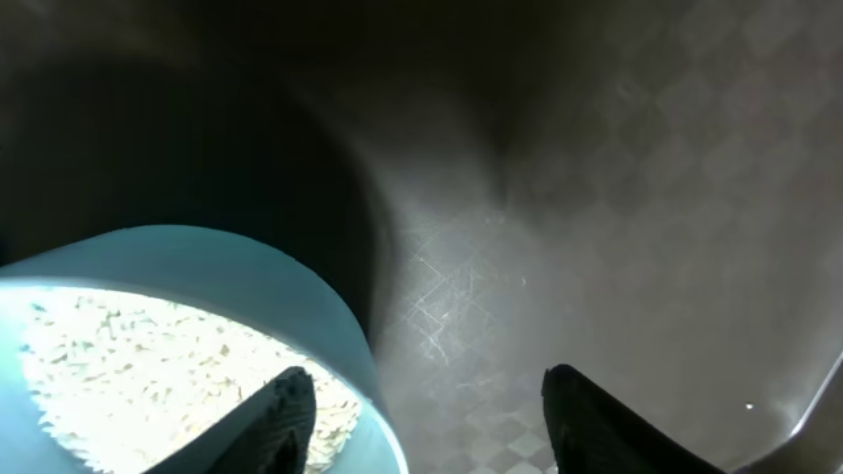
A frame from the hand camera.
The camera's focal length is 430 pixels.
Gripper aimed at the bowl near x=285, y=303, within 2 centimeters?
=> No.
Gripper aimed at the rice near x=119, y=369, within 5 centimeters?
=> No.
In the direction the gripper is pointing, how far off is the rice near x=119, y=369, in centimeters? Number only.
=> 1.7
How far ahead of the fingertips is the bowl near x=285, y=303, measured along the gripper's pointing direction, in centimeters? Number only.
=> 0.6
